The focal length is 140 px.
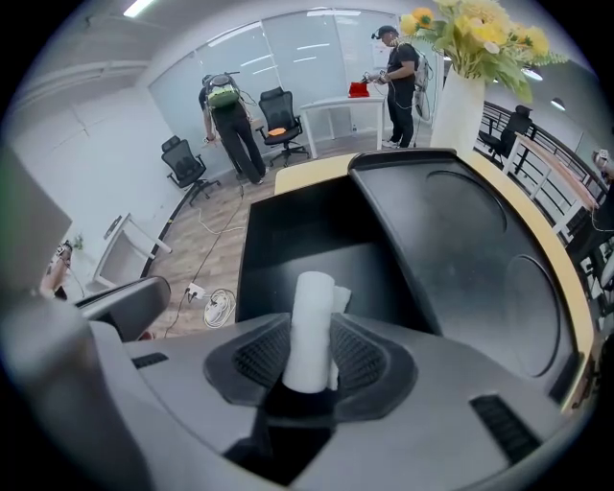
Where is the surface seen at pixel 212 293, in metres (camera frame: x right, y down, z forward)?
(-0.776, 0.390, 0.988)

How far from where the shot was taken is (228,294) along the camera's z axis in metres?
0.958

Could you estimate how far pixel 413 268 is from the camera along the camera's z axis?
6.3 centimetres

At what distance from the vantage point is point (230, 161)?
2.358 meters

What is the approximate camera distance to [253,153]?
1.593m

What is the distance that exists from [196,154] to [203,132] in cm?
46.5

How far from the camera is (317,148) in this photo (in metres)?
2.134

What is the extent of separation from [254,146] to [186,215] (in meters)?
1.530

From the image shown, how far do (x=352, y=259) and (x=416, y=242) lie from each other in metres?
0.064

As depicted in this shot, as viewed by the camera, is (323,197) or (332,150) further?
(332,150)

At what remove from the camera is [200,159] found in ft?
5.929

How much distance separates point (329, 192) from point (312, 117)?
9.150ft

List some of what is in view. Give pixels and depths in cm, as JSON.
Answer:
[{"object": "white roll", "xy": [312, 298], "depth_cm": 11.0}, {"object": "black box", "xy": [317, 231], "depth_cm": 15.1}]

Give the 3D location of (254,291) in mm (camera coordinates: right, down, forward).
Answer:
(-43, 35, 103)

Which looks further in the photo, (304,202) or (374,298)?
(304,202)

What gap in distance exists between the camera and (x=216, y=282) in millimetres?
1041

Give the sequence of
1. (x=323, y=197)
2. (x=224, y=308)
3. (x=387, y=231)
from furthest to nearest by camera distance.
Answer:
(x=224, y=308)
(x=323, y=197)
(x=387, y=231)

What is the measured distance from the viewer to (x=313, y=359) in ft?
0.311
